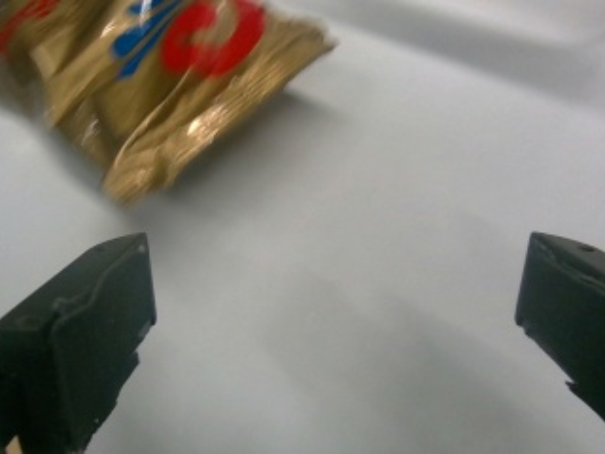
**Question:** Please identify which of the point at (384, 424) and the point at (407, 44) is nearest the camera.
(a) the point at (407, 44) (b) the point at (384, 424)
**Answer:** (b)

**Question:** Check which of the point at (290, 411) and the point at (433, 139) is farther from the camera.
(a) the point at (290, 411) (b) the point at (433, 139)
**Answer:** (b)

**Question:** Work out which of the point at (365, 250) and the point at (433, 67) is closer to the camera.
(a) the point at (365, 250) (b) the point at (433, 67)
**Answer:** (a)

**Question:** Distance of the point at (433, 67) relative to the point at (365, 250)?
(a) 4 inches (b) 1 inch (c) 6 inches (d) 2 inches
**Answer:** (a)

